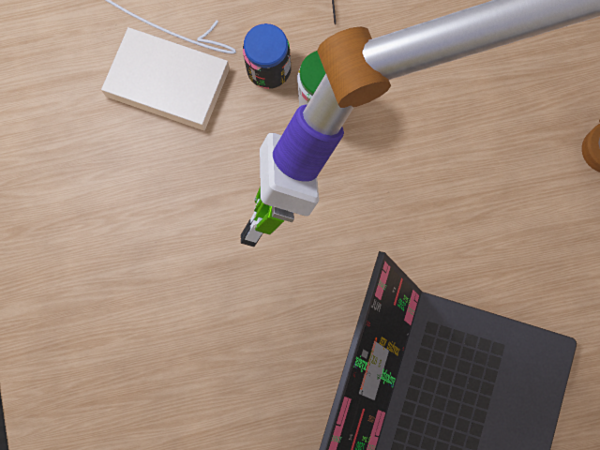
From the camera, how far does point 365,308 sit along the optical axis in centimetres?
103.7

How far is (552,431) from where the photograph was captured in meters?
1.193

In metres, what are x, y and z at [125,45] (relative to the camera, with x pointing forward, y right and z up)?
(1.298, -0.258, 0.265)

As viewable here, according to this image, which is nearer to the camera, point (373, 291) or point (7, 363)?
point (373, 291)

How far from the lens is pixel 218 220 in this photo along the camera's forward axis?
1273mm

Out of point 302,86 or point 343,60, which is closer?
point 343,60

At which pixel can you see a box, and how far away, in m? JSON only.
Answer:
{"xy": [166, 79], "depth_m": 1.286}

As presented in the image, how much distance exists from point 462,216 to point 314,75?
0.985 ft

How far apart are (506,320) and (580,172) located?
0.811 ft

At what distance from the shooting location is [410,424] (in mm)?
1197

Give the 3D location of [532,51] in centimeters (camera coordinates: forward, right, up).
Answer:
(131.8, 34.7, 26.0)

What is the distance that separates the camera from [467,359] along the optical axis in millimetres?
1214

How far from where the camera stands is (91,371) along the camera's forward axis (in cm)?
123.2

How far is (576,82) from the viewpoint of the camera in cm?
130.6

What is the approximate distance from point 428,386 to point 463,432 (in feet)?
0.250

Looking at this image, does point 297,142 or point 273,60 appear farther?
point 273,60

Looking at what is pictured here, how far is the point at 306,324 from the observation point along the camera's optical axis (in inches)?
48.83

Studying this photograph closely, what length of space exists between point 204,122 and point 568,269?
562 millimetres
